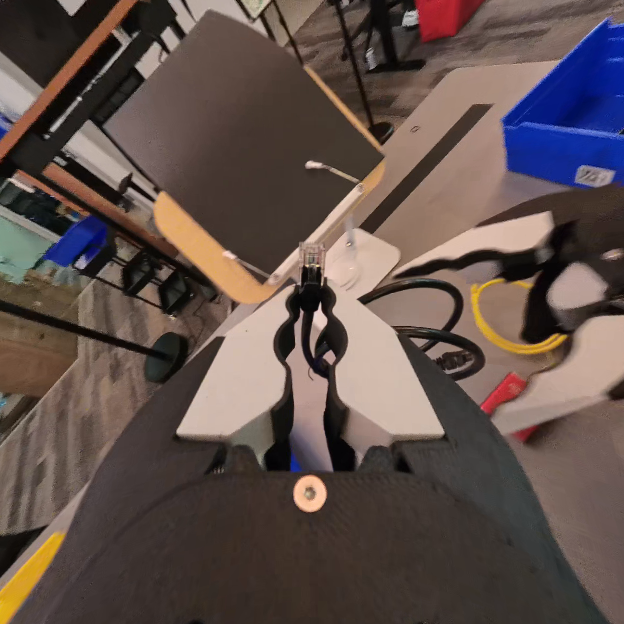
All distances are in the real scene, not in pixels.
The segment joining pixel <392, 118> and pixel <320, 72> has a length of 159.2 centimetres.
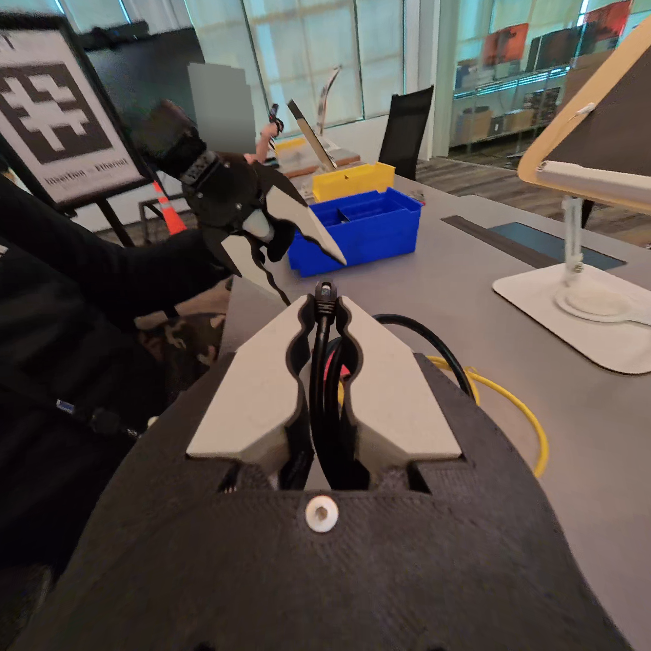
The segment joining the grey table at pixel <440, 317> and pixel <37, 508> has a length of 49.1 centimetres.
